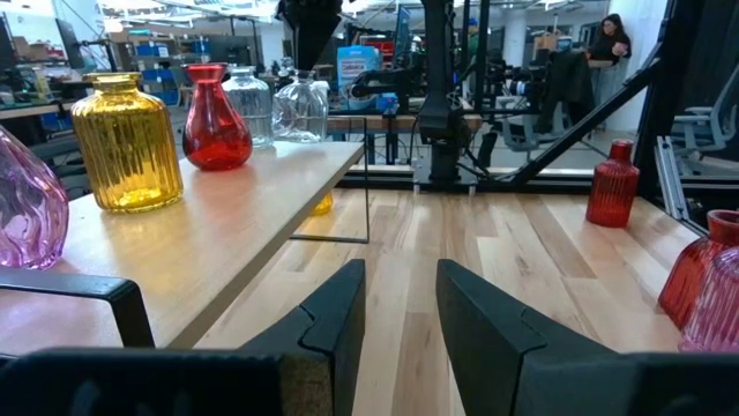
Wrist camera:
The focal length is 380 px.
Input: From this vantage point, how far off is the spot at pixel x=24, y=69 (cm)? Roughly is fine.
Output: 327
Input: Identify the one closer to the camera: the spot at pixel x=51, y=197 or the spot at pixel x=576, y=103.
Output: spot at pixel x=51, y=197
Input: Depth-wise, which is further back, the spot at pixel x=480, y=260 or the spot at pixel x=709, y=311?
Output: spot at pixel x=480, y=260
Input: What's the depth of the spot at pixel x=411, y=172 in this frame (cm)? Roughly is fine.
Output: 81
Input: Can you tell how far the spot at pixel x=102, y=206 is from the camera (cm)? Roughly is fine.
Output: 27
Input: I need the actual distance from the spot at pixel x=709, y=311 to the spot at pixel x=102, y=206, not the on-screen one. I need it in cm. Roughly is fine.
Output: 47
